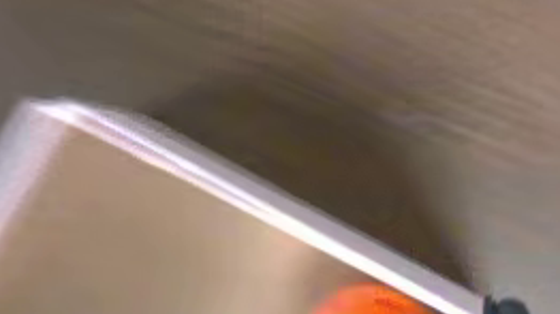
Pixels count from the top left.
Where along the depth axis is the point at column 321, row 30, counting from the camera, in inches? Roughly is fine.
It's roughly 13 in from the lens.
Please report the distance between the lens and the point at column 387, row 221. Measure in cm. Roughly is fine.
Depth: 32 cm.
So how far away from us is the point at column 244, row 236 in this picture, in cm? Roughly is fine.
Somewhere near 32 cm.
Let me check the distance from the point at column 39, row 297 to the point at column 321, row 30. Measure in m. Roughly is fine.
Roughly 0.17 m in a straight line.
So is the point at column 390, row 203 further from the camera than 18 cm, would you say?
Yes.
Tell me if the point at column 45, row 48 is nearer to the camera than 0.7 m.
Yes.
